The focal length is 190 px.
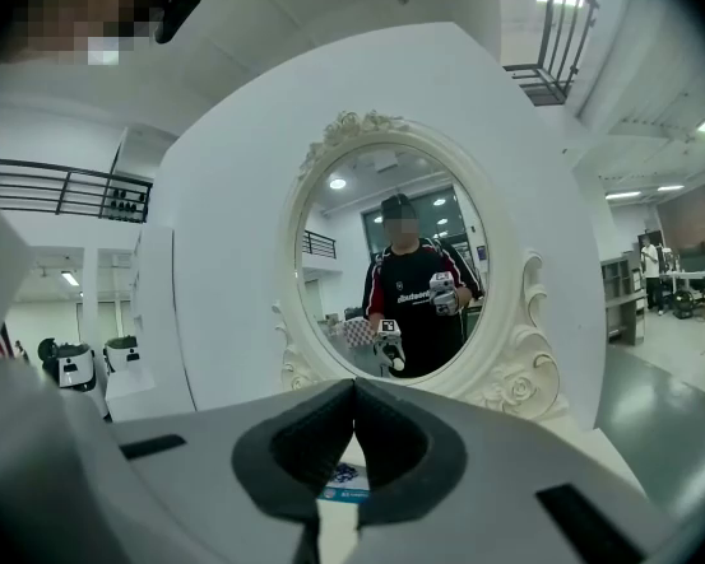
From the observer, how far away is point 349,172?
0.453 meters

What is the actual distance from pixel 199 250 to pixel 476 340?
3.830ft

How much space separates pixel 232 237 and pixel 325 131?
0.497 meters

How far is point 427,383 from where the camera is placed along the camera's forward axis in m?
0.339

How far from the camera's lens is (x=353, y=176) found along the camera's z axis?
17.76 inches

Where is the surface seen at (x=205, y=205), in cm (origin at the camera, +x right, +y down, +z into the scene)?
(-74.9, -39.6, 81.2)

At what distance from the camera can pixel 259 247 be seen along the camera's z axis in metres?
0.565

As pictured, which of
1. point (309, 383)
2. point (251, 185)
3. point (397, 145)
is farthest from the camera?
point (251, 185)

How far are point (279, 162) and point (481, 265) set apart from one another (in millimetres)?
616

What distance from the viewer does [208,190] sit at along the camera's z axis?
810mm

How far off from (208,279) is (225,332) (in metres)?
0.270

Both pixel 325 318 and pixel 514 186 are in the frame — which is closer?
pixel 514 186

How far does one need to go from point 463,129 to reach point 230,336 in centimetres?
96.6

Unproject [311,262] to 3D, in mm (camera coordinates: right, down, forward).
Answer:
(-112, -53, 517)

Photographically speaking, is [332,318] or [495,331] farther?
[332,318]

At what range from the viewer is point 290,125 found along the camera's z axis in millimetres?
517

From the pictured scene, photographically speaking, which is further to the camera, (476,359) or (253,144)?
(253,144)

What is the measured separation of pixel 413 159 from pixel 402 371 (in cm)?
47.8

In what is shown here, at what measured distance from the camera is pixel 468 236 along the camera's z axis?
1.108 feet

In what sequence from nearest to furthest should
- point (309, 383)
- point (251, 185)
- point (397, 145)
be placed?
point (397, 145)
point (309, 383)
point (251, 185)

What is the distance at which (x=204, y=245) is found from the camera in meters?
0.791

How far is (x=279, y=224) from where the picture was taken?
19.84 inches

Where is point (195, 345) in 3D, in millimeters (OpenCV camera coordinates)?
(-893, 357, 883)
